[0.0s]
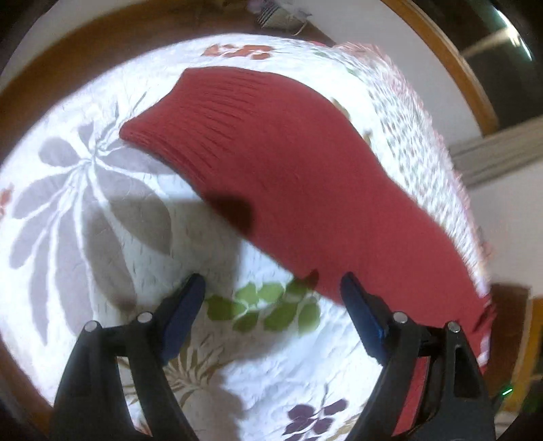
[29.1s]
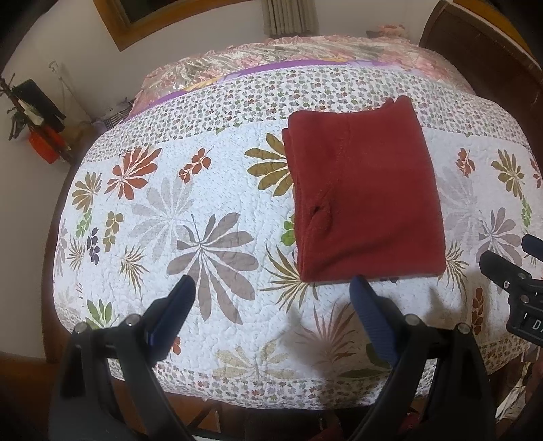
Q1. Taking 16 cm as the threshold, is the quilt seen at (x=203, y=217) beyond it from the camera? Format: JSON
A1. {"answer": true}

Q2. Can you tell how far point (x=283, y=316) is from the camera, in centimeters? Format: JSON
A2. {"answer_cm": 26.0}

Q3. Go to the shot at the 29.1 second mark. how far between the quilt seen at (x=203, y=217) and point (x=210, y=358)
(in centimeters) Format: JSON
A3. {"answer_cm": 22.6}

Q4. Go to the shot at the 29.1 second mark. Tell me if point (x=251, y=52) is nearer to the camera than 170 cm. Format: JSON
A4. {"answer": true}

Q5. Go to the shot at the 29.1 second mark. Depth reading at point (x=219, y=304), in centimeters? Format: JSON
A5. {"answer_cm": 27.9}

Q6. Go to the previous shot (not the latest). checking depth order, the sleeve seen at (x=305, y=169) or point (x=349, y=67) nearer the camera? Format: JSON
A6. {"answer": "sleeve seen at (x=305, y=169)"}

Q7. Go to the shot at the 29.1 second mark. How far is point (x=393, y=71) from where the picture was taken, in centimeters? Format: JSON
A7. {"answer_cm": 30.8}

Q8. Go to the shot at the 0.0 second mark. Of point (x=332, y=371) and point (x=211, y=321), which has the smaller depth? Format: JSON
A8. {"answer": "point (x=211, y=321)"}

